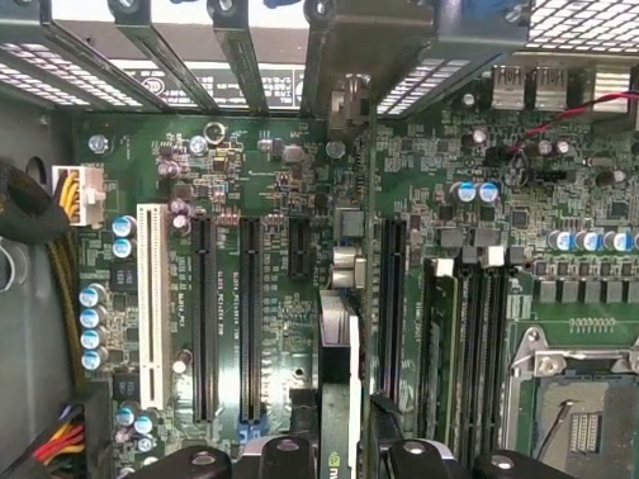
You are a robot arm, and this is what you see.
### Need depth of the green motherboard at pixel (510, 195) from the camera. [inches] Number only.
8.7

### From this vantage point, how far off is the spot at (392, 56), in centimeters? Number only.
12.5

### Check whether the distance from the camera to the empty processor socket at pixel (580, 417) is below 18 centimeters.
No

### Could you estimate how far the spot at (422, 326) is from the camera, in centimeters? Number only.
22.3

